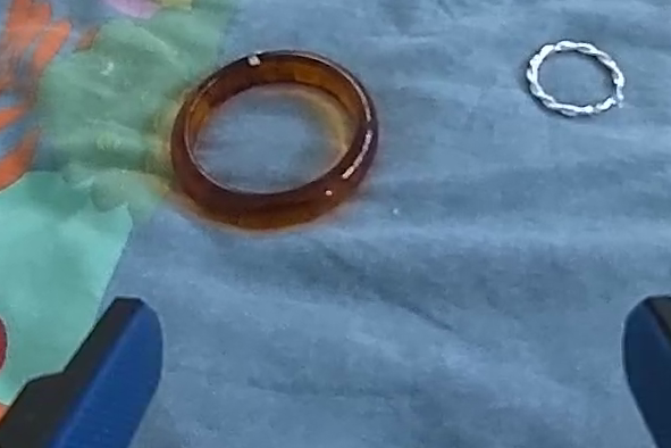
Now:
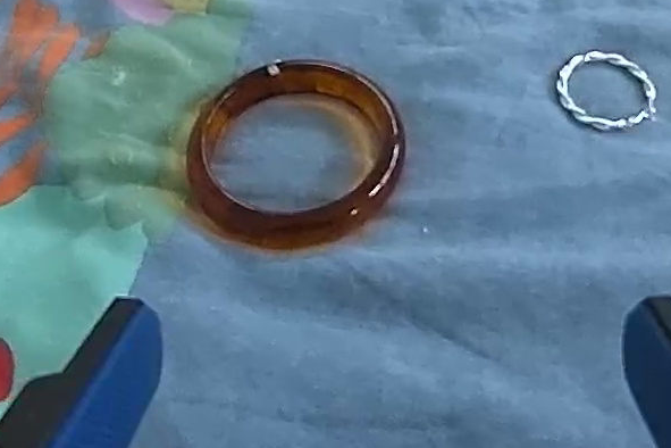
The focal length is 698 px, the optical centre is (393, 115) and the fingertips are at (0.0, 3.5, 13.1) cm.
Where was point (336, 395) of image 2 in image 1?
[304, 364]
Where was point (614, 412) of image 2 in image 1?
[574, 384]
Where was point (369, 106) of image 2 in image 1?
[345, 94]
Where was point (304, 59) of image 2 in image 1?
[284, 50]
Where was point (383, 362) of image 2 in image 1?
[349, 333]
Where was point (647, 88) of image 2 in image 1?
[616, 76]
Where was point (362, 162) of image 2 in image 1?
[337, 146]
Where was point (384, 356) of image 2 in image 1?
[351, 328]
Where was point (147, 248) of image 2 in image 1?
[131, 228]
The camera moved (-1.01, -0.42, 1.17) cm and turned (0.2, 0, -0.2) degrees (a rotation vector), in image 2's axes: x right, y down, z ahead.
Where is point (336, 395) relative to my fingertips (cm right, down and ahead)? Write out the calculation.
Same point in image 1: (304, 364)
Lens distortion: large, but it has little effect on this depth
With the camera's turn undone = (304, 364) rotated by (-0.2, 0, 0.2) degrees = (303, 366)
Disparity in x = 303 - 336 = -33 px
Pixels from centre = 303 - 393 = -90 px
Depth = (focal length * move right - pixels from centre * move ahead) / disparity = (698 * (-1.01) - (-90) * 1.17) / (-33) = (-704.98 - (-105.3)) / (-33) = -599.68 / (-33) = 18.2 cm
Right of the camera: about -1.6 cm
Down from the camera: about 7.7 cm
Offset = (right, down, depth) - fingertips = (-1.6, 7.7, 18.2) - (0.0, 3.5, 13.1) = (-1.6, 4.2, 5.1) cm
Between the fingers? no
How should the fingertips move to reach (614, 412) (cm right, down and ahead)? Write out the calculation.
Same point in image 1: (574, 384)
Lens distortion: too large to triangulate
Depth: about 17.8 cm
Right of the camera: about 6.3 cm
Down from the camera: about 8.4 cm
Offset = (right, down, depth) - fingertips = (6.3, 8.4, 17.8) - (0.0, 3.5, 13.1) = (6.3, 4.9, 4.7) cm
Between the fingers? no
